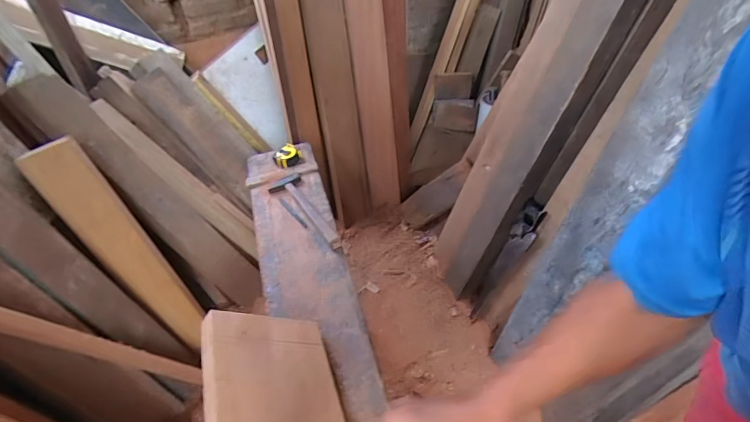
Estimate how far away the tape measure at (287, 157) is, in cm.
115.9
